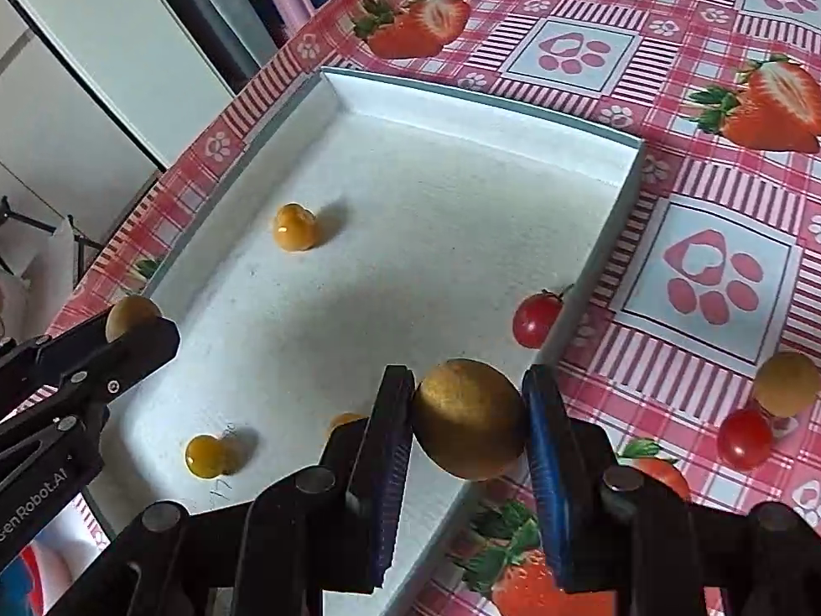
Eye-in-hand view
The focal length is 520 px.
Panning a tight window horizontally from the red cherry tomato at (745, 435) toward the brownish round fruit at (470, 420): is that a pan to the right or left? Left
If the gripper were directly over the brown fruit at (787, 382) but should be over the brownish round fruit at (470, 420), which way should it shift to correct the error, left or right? Left
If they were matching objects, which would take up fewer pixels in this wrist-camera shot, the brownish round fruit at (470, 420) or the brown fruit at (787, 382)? The brown fruit
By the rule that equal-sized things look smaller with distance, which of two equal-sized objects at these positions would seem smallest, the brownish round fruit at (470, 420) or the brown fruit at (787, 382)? The brown fruit
